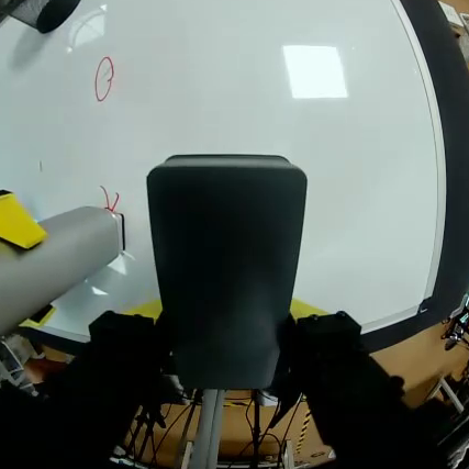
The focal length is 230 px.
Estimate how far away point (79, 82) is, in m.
0.18
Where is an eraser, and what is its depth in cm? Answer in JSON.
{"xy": [225, 244], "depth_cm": 7.4}
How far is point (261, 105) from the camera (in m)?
0.17
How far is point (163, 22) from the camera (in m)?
0.16
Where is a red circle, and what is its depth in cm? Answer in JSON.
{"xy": [105, 76], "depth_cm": 17.8}
